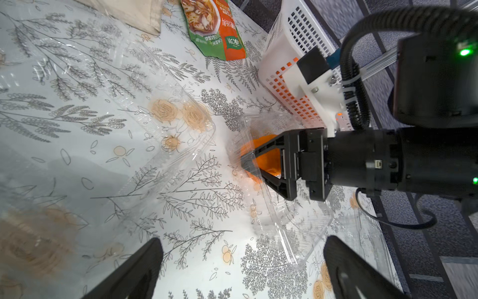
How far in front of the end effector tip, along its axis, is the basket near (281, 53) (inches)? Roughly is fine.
10
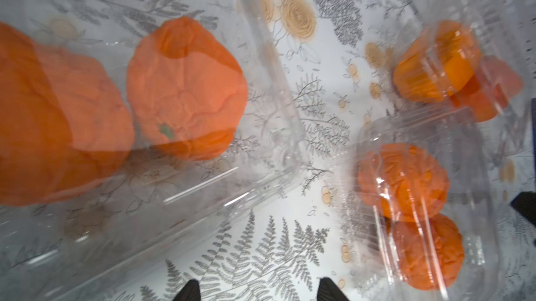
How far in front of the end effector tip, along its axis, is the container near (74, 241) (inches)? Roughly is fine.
1
